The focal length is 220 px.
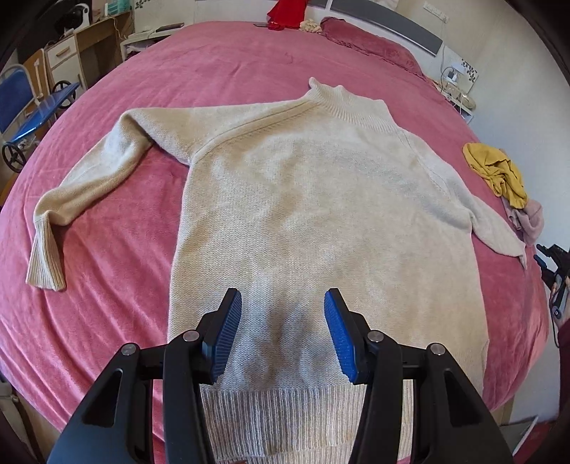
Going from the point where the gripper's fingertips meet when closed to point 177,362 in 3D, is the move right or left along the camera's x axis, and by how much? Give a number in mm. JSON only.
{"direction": "left", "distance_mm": 37}

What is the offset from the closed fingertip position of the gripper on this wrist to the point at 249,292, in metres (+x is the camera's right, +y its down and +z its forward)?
(-0.028, 0.013, 0.055)

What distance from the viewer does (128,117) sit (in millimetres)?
205

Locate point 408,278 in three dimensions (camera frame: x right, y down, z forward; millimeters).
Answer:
(145, 46, 218)

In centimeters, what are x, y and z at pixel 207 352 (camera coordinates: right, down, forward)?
(-2.8, 4.3, 7.2)

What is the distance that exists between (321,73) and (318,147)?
1.218 feet

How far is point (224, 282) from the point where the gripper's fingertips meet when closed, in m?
0.075

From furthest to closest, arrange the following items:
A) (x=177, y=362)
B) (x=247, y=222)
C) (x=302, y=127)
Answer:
(x=302, y=127), (x=247, y=222), (x=177, y=362)

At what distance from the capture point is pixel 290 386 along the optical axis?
0.514 ft

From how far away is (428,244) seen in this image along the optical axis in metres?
0.246

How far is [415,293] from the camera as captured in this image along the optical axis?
0.691ft

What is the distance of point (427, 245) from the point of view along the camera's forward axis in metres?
0.245

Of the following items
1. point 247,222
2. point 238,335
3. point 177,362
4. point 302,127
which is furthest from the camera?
point 302,127

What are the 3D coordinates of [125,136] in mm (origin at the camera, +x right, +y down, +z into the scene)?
(-203, -131, 209)

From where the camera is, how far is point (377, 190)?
0.879ft

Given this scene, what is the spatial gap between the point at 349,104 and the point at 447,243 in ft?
1.081

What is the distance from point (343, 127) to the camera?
0.322 meters

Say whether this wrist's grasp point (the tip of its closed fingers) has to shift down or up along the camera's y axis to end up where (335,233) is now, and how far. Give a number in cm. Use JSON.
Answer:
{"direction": "up", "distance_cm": 3.9}

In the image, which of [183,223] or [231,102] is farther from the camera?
[231,102]

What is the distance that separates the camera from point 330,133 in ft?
1.000

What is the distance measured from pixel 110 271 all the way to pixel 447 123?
3.183 ft

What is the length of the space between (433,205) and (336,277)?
0.218 m

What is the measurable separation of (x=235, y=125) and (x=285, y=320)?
0.244 metres

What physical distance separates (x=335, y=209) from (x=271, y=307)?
129mm

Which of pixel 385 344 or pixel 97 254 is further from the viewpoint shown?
pixel 97 254

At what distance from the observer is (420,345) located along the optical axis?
0.182 metres
